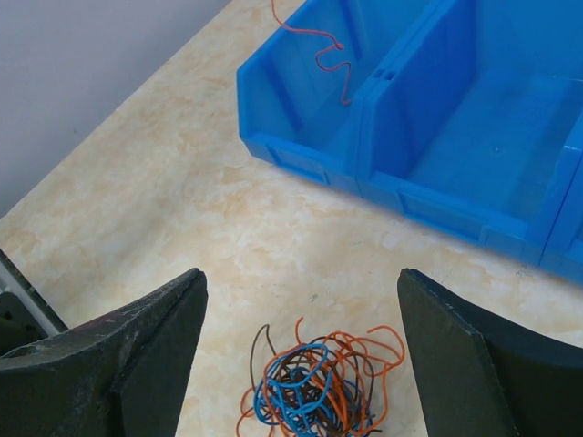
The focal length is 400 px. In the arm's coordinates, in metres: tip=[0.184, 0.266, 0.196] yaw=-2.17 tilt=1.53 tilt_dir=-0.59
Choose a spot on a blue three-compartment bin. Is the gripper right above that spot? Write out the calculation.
Blue three-compartment bin: pixel (514, 132)
Where the gripper would land: (385, 396)
Offset right in the image ~ 0.154 m
Offset up in the image ~ 0.224 m
Image right, in the arm's axes = (cos(yaw), sin(yaw)) = (cos(-2.17), sin(-2.17)) = (-0.564, -0.826)
Image up, in the arm's axes = (-sin(yaw), cos(yaw)) = (0.826, -0.564)
Move = offset right * image right + offset up * image up = 0.154 * (-0.564, -0.826) + 0.224 * (0.826, -0.564) = (0.098, -0.254) m
Goal = tip + move = (0.184, 0.266) + (0.098, -0.254) = (0.282, 0.012) m
Distance to move = sqrt(0.098**2 + (-0.254)**2) = 0.272 m
Lined up (within 0.02 m)? 0.272 >= 0.02, so no
